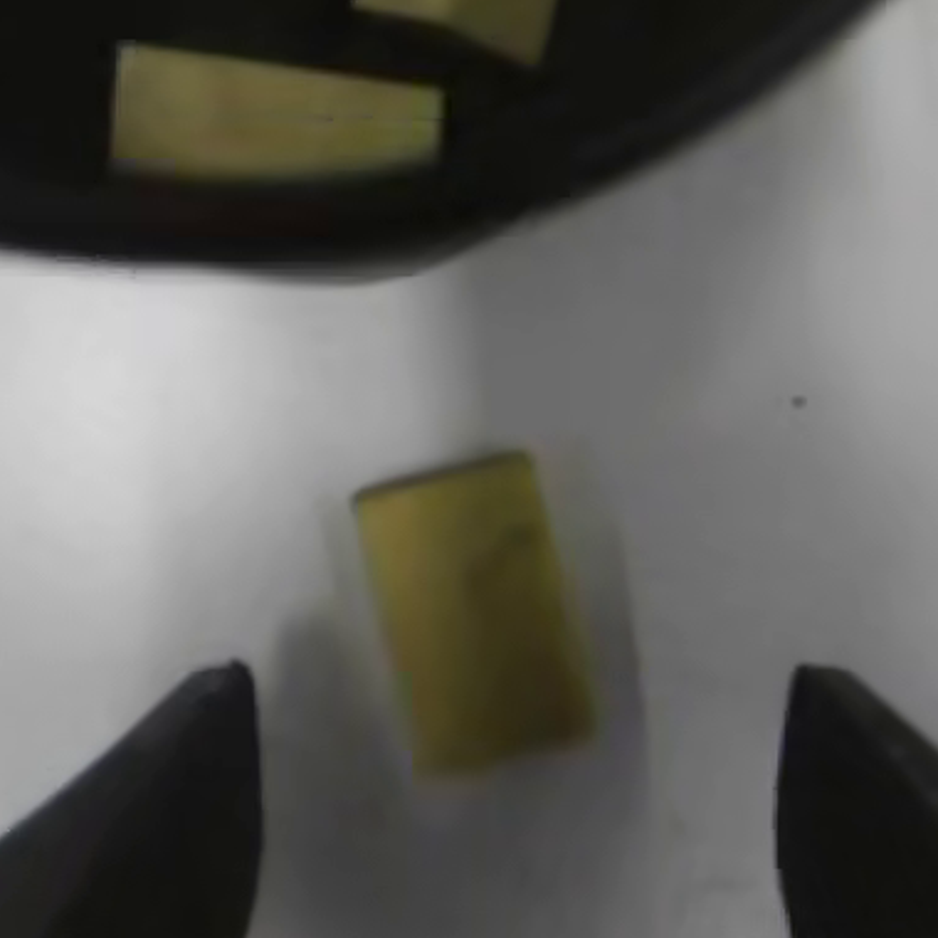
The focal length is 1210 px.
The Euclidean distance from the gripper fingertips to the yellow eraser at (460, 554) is 2.6 cm.
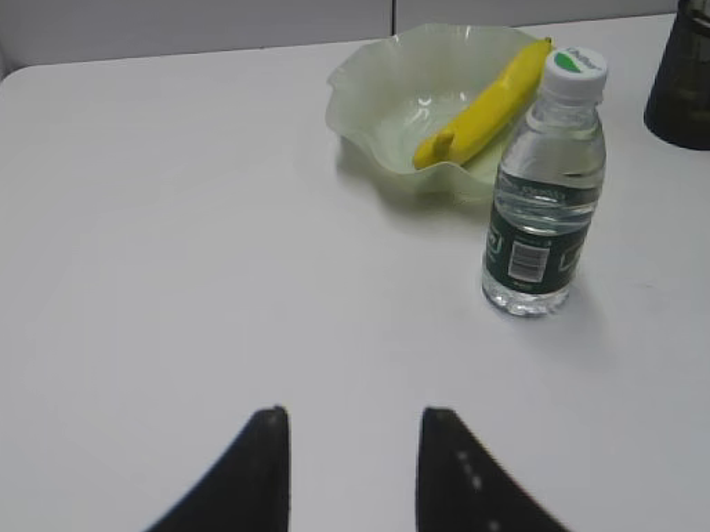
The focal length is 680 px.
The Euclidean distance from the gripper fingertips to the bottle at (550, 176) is 28.2 cm.
